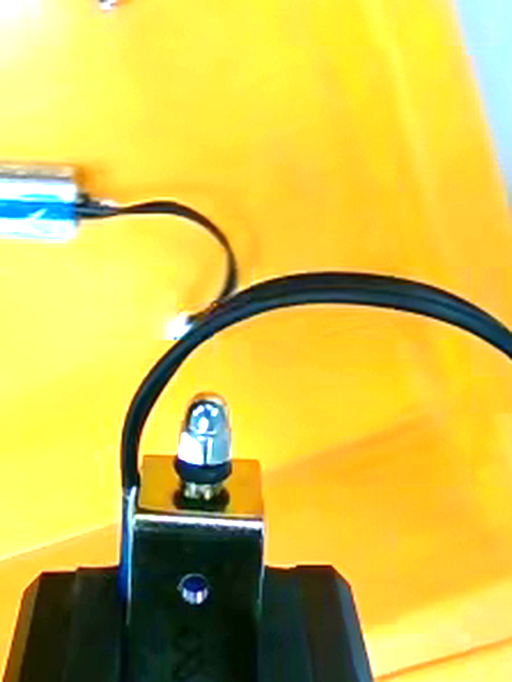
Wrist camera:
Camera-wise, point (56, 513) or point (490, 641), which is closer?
Point (490, 641)
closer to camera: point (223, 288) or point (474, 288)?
Point (474, 288)
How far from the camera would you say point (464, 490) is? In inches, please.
10.2 in
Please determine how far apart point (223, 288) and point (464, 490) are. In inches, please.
3.3 in
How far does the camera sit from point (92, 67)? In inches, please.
8.9 in
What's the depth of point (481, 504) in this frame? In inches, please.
10.0 in
